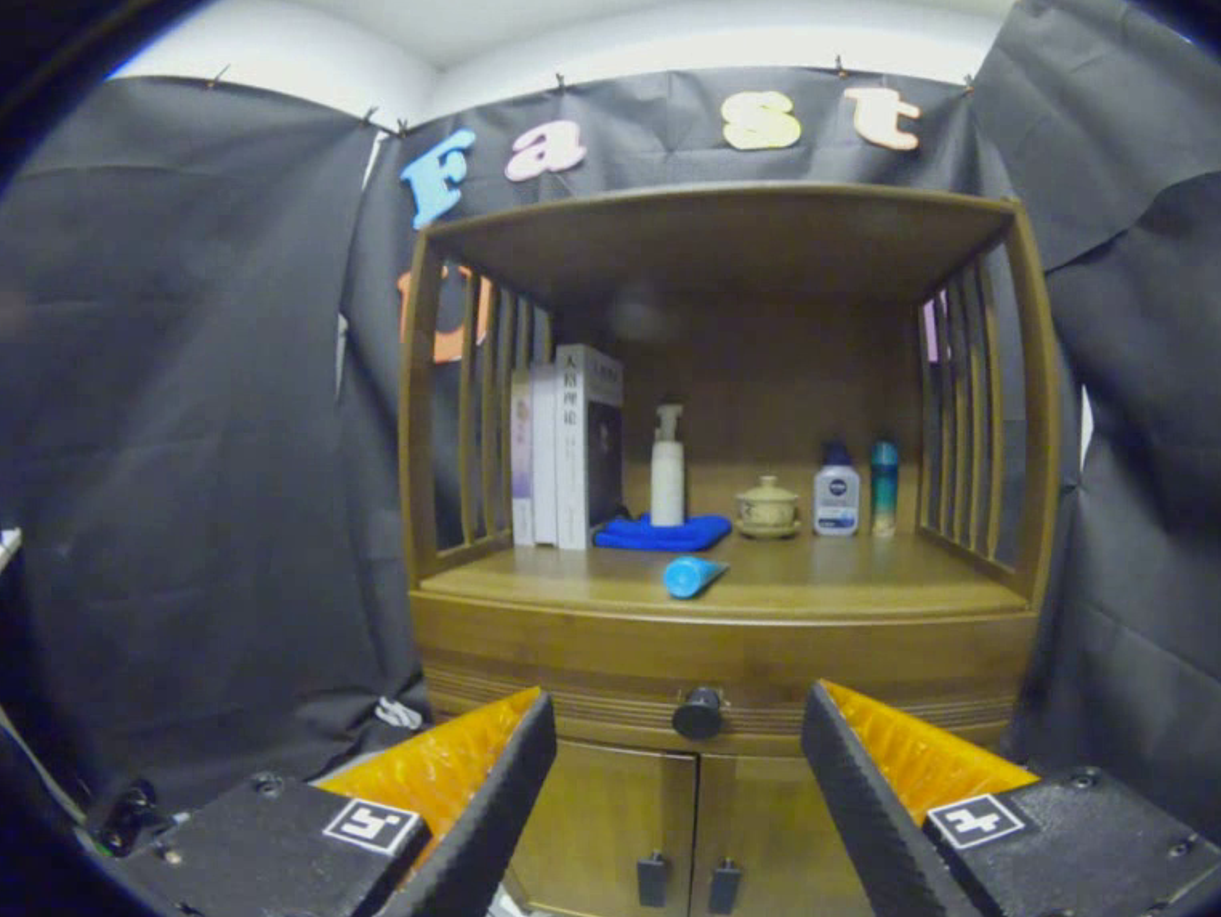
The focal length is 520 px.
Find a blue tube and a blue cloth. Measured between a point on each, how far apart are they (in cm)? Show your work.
Blue tube: pixel (691, 569), depth: about 42.3 cm
Blue cloth: pixel (627, 534), depth: about 61.2 cm
Difference in the image plane: about 7.4 cm
Depth difference = 61.2 - 42.3 = 18.9 cm
Total distance = sqrt(difference in the image plane^2 + depth difference^2) = sqrt(7.4^2 + 18.9^2) = 20.3 cm
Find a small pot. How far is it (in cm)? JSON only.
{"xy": [769, 521], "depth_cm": 64.4}
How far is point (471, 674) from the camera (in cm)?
40.9
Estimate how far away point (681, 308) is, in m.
0.700
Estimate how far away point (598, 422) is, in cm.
62.3
